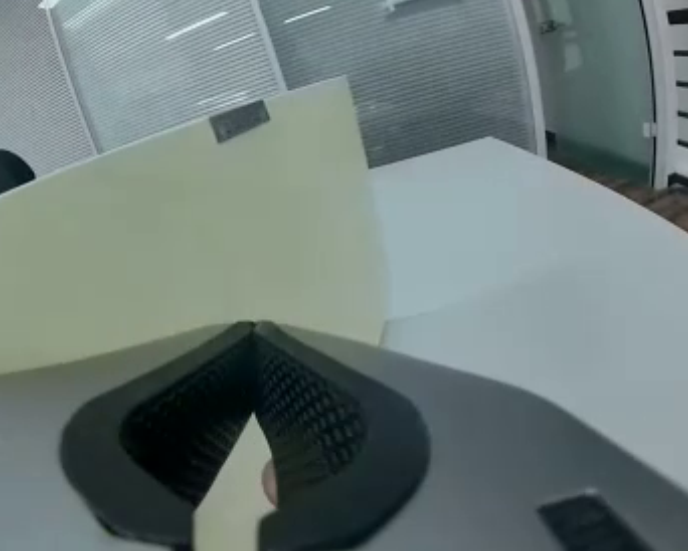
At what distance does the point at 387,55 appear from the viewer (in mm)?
1058

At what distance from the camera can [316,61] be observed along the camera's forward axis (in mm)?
1048

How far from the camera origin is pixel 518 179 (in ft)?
1.901

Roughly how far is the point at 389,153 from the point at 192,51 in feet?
3.275

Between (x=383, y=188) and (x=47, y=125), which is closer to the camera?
(x=383, y=188)

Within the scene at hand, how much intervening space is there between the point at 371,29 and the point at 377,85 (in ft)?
0.774

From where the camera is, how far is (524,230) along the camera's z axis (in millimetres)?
458

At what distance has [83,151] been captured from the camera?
1.142 metres

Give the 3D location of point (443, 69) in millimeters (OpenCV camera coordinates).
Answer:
(466, -812, 1106)

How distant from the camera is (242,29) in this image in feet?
3.047

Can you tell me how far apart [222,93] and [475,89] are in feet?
3.657

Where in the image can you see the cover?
[117,258]

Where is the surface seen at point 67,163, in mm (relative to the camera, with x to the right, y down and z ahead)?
(-1522, -537, 1170)

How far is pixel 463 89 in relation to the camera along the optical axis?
1.159 m

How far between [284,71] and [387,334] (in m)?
1.161

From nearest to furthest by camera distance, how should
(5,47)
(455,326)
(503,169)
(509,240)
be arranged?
(455,326) < (509,240) < (503,169) < (5,47)

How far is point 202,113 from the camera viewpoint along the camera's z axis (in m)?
1.115

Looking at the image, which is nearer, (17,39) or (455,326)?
(455,326)
